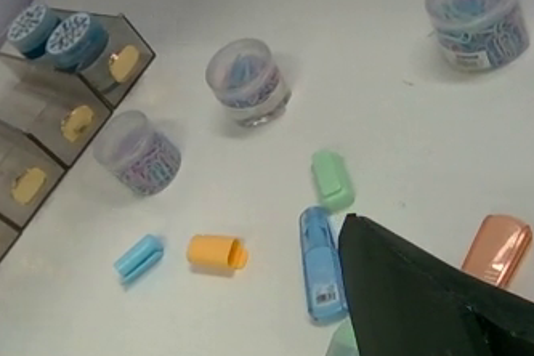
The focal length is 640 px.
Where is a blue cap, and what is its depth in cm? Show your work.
Position in the image: (140, 257)
Edge pixels: (119, 276), (162, 239)
Apparent span = sqrt((162 - 119)**2 + (276 - 239)**2) = 57 px
Actual span ~ 4.5 cm
Depth = focal length * actual span / apparent span = 640 * 4.5 / 57 = 50.5 cm
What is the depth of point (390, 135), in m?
0.458
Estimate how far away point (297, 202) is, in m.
0.470
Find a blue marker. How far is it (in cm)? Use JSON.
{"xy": [319, 263], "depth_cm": 41.6}
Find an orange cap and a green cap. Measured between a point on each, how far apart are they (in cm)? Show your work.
Orange cap: at (217, 254), depth ~ 46.3 cm
Green cap: at (332, 178), depth ~ 44.4 cm
Offset across the image ~ 9.7 cm
Depth offset = 46.3 - 44.4 = 1.9 cm
Total distance = sqrt(offset across the image**2 + depth offset**2) = sqrt(9.7**2 + 1.9**2) = 9.9 cm
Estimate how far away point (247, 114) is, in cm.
53.1
